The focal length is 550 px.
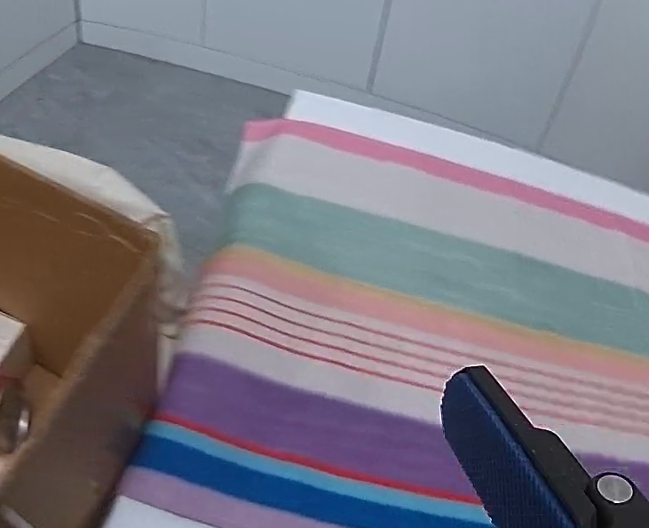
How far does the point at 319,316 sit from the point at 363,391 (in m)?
0.071

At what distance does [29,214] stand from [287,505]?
0.232 m

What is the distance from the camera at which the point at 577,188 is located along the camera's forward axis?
60.7cm

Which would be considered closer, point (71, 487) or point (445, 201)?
point (71, 487)

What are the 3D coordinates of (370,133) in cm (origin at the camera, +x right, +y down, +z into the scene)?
(5.4, -14.2, 59.3)

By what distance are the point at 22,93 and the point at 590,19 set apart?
4.788 ft

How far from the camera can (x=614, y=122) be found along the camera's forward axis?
1204mm

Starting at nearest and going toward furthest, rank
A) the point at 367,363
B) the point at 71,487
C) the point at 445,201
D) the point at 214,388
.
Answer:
the point at 71,487
the point at 214,388
the point at 367,363
the point at 445,201

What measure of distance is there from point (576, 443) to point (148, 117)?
120.5 centimetres

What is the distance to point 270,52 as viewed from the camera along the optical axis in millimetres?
1351

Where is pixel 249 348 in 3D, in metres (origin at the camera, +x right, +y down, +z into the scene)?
(-0.053, 0.061, 0.388)

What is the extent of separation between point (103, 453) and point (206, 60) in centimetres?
135.4

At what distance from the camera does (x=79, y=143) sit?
117.0 centimetres

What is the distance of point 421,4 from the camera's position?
1.154m

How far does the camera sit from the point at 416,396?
1.288 ft

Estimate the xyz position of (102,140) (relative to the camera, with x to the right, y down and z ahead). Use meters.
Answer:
(-0.521, -0.290, 1.190)

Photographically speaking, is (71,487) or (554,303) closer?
(71,487)

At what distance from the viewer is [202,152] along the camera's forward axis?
1.222 meters

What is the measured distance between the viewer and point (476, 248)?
50.6 cm

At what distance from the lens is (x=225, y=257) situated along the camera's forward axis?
43.8 centimetres

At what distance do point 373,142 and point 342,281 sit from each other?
0.662ft

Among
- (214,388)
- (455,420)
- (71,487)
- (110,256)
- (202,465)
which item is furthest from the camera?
(214,388)
